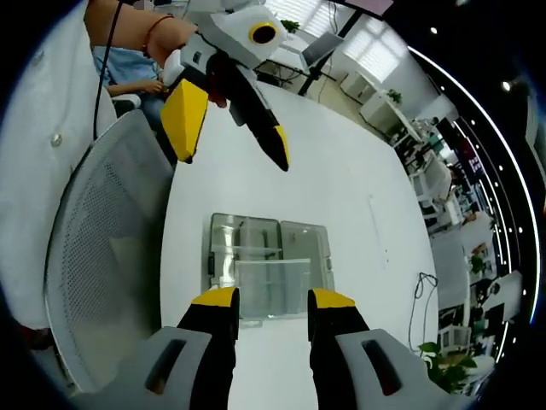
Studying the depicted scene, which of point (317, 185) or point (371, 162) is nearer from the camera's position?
point (317, 185)

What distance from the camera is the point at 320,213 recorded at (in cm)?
42.7

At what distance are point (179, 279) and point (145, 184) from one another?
16.5 centimetres

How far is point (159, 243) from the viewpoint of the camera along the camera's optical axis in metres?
0.28

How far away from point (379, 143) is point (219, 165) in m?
0.95

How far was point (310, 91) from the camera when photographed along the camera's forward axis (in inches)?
103.51

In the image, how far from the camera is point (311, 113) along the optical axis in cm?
65.1

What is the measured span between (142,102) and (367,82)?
14.814 feet

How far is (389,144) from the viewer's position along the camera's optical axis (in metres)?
3.27

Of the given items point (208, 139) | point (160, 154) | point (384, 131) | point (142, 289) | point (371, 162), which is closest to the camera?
point (142, 289)

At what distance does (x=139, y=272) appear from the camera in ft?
0.72

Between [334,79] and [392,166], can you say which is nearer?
[392,166]

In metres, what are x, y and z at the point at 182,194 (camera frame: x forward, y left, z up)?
(0.305, 0.168, 0.028)

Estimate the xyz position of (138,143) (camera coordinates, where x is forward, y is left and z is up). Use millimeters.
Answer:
(203, 203, 100)

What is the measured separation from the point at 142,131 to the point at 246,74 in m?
0.18

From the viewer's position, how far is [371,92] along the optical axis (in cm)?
340.6

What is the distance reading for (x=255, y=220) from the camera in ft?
0.98

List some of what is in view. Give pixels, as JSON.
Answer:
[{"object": "clear divider", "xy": [273, 286]}]
